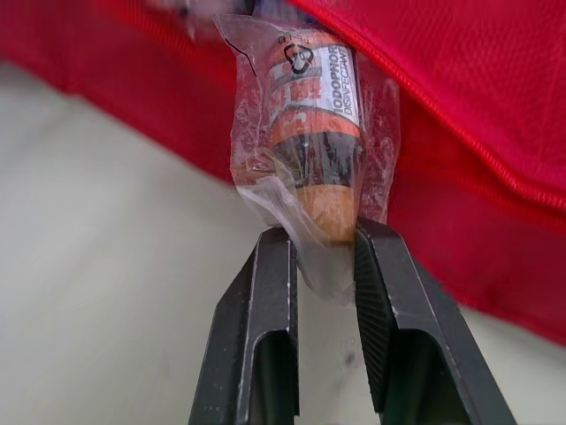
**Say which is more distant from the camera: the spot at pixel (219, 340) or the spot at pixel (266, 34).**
the spot at pixel (266, 34)

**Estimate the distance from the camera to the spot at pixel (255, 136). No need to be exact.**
about 10 centimeters

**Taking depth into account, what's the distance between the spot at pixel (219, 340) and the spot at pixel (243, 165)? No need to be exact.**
about 5 centimeters

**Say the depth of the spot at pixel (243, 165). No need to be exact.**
about 10 centimeters

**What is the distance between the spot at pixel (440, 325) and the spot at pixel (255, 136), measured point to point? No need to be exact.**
about 7 centimeters

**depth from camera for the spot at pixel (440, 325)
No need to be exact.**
about 6 centimeters

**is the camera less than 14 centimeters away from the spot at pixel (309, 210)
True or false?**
true

